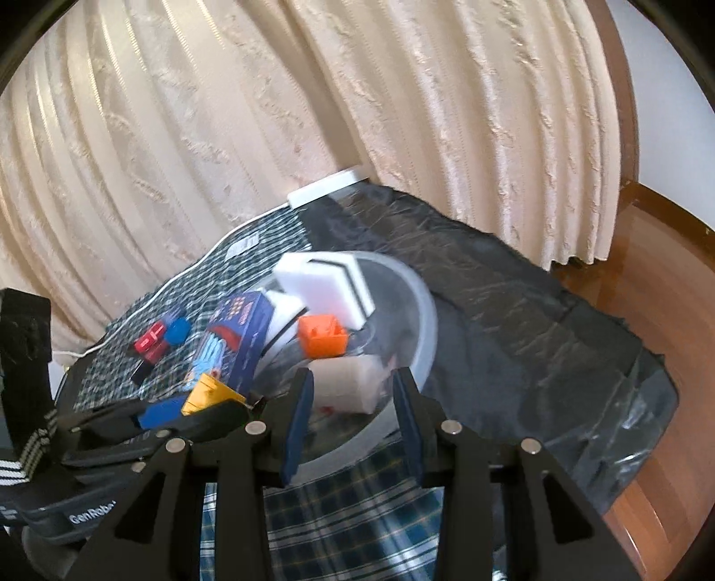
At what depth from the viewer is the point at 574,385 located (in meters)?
0.124

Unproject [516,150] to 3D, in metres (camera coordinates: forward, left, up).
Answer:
(0.568, -0.451, 0.426)

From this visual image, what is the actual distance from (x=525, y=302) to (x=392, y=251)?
161 millimetres

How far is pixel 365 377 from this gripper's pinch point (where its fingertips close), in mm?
30

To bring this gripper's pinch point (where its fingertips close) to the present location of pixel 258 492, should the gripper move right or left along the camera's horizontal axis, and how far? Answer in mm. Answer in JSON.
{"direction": "left", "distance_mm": 25}

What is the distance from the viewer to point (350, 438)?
167 mm

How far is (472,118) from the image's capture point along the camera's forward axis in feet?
1.680

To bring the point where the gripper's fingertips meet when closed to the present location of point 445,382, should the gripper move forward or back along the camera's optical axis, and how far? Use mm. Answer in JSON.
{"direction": "forward", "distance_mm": 40}

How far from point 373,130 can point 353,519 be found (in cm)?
64.0

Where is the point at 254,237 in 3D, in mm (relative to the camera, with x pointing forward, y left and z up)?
(532, 204, 141)

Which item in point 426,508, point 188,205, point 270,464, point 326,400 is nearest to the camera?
point 270,464

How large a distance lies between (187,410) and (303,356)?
0.116 meters

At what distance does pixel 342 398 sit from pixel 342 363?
0.023 m

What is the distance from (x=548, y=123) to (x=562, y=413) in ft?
2.747

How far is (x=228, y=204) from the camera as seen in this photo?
53.9cm

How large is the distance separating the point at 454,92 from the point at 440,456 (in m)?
0.716

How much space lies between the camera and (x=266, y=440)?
0.241 ft

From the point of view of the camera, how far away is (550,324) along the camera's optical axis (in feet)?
0.539

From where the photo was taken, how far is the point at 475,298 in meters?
0.213

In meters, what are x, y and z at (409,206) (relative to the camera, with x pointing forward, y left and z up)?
(0.378, -0.082, 0.145)

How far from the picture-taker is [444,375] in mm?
174

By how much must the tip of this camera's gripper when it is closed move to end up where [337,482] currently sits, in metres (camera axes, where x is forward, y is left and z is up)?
(0.014, 0.011, -0.072)

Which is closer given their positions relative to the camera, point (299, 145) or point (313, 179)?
point (299, 145)

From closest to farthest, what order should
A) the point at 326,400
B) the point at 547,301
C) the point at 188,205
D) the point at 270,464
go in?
1. the point at 270,464
2. the point at 326,400
3. the point at 547,301
4. the point at 188,205

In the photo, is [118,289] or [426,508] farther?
[118,289]

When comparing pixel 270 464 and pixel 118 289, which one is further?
pixel 118 289

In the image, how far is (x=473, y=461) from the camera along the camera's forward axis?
6.1 cm
